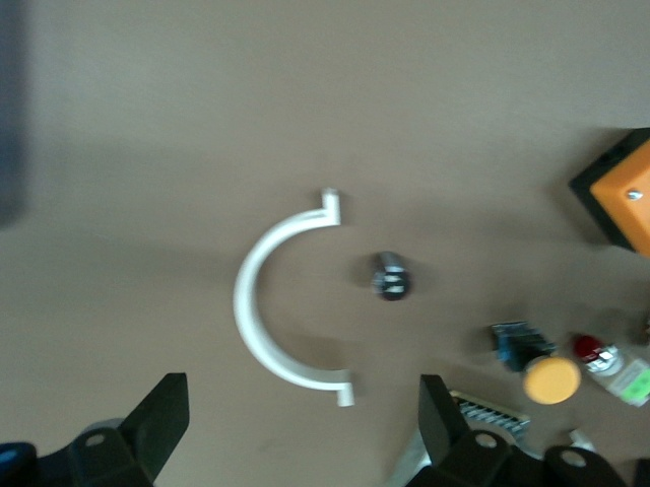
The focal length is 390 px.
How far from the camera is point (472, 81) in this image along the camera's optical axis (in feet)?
1.021

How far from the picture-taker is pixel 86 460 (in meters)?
0.096

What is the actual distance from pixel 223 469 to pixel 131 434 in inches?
13.60

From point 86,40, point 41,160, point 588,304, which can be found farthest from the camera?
point 588,304

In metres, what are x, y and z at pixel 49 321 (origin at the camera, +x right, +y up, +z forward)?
(-0.262, -0.069, 0.367)

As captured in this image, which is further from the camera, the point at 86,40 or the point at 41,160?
the point at 41,160

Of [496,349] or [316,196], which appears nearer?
[316,196]

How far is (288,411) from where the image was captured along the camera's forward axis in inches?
15.30

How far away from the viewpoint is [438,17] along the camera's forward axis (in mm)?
300

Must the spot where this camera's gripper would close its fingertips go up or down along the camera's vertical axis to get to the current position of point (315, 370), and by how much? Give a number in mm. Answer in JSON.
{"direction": "down", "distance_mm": 54}

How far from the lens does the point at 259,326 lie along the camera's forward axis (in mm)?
358

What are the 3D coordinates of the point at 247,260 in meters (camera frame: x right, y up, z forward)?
(-0.067, -0.010, 0.328)

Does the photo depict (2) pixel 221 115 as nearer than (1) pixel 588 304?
Yes

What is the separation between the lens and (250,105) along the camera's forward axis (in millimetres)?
317

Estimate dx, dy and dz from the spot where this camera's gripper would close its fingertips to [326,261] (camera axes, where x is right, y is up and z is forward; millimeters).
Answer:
(9, 50, 186)

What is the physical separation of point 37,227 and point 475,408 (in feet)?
1.427

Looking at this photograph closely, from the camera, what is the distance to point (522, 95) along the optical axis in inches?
12.37

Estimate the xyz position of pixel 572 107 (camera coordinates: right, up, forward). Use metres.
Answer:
(0.198, 0.114, 0.316)

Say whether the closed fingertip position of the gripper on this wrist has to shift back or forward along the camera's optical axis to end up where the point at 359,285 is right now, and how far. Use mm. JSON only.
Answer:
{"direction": "forward", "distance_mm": 191}

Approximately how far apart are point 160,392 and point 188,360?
0.262 m

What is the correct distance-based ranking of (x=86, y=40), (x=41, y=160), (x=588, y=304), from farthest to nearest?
(x=588, y=304) → (x=41, y=160) → (x=86, y=40)

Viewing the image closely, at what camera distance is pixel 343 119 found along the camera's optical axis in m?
0.319

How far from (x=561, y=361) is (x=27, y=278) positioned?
0.458 metres

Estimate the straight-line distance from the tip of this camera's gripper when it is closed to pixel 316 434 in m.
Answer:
0.263

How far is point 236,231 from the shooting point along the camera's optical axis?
34.3 centimetres

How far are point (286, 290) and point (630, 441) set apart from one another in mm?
378

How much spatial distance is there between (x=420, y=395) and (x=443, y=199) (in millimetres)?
221
